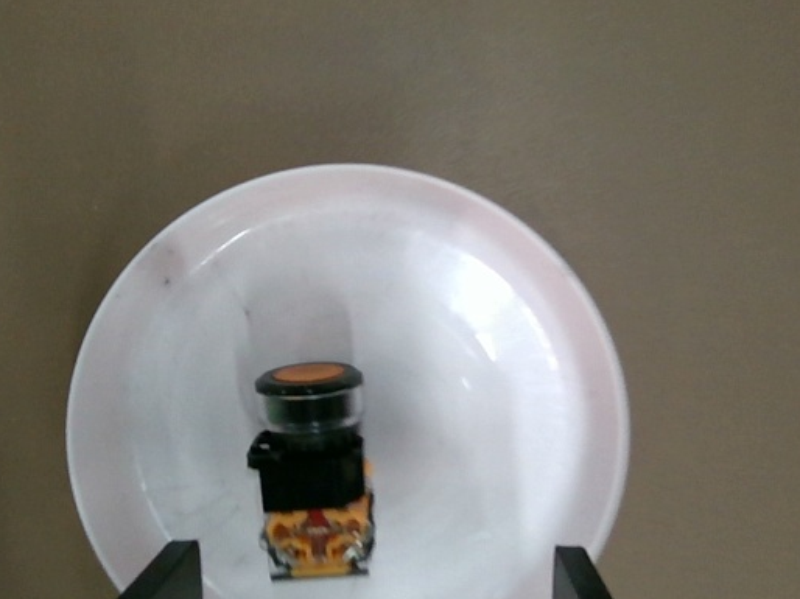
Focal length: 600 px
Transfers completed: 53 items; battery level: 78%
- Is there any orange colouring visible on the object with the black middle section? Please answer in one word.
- Yes
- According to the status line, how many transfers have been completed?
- 53 items
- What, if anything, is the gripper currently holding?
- Nothing
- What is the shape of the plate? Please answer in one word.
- Round
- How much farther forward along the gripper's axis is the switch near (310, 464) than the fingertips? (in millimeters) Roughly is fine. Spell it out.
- twenty-two millimetres
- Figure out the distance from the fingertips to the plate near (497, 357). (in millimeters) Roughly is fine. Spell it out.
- seventy-seven millimetres
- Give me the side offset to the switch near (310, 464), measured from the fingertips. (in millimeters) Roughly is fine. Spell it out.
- left: twenty-three millimetres
